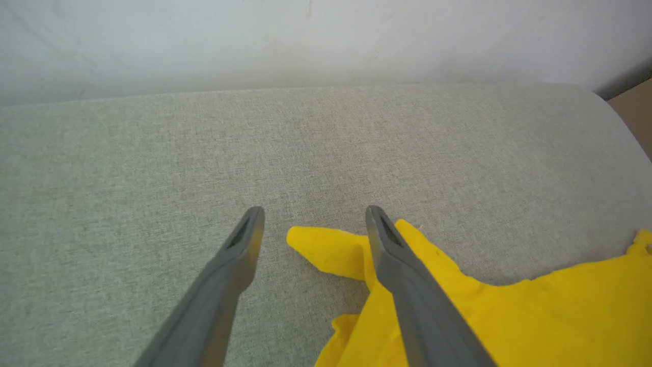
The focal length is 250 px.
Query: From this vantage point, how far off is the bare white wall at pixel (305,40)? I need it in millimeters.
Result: 288 millimeters
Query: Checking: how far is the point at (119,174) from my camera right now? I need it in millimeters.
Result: 154 millimeters
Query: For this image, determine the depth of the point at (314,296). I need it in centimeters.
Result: 14.7 centimeters
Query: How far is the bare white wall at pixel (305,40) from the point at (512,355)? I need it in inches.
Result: 13.2 inches
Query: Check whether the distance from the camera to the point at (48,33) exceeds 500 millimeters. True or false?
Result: false
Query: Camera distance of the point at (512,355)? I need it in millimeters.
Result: 154 millimeters
